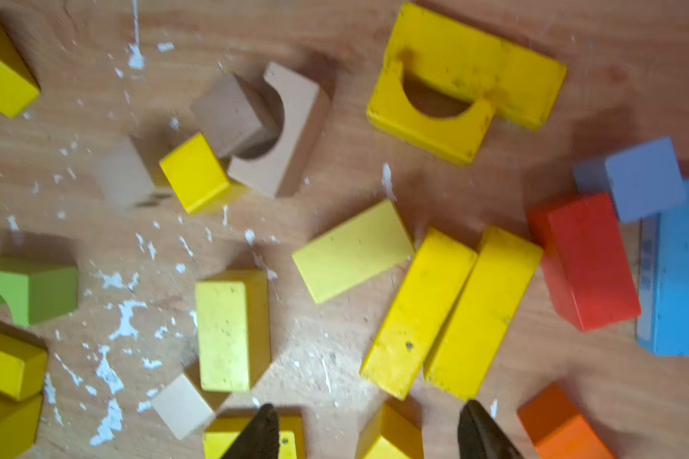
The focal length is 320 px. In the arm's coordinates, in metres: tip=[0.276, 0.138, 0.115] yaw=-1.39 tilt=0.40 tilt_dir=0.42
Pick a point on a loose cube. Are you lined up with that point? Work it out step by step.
Loose cube: pixel (386, 453)
Going straight down, the gripper lands at: (391, 318)
Error right in the picture ≈ -0.001 m
Error up in the picture ≈ -0.067 m
Picture right, in the arm's axes = (cos(yaw), sin(yaw)) = (cos(-1.39), sin(-1.39)) = (0.180, -0.984)
Picture up, in the arm's axes = (-sin(yaw), cos(yaw)) = (0.984, 0.180)
Move = error right · picture right + error up · picture up = -0.001 · (0.180, -0.984) + (-0.067) · (0.984, 0.180) = (-0.066, -0.011) m
New position = tip + move = (0.276, 0.138) + (-0.066, -0.011) = (0.210, 0.127) m
Distance to move = √((-0.066)² + (-0.011)²) = 0.067 m
Lined up (within 0.02 m)? 0.067 ≥ 0.02, so no
